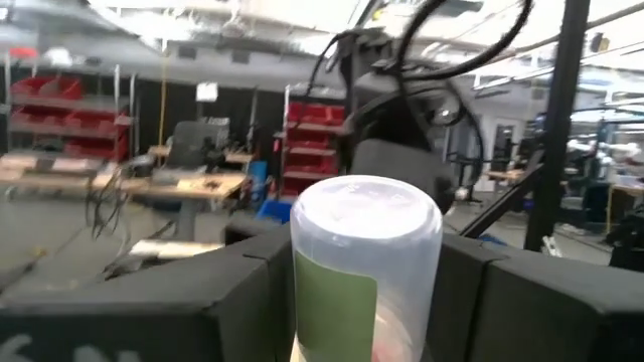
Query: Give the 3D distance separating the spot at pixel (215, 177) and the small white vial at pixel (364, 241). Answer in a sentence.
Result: distance from the spot at pixel (215, 177) to the small white vial at pixel (364, 241) is roughly 2.11 m
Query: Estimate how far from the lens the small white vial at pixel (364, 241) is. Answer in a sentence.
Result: Relative to the camera, the small white vial at pixel (364, 241) sits at a depth of 0.07 m.
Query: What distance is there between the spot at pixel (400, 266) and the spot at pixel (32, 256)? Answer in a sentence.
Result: The 3D distance between the spot at pixel (400, 266) and the spot at pixel (32, 256) comes to 3.13 m.
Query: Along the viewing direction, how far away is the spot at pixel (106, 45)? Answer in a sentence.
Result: Looking through the camera, the spot at pixel (106, 45) is about 3.99 m away.
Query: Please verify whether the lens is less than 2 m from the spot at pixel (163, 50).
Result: no
